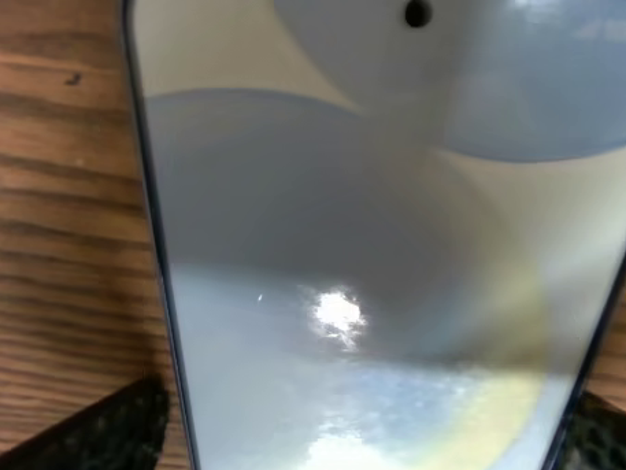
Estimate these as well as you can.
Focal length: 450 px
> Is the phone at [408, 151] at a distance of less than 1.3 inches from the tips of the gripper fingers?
No
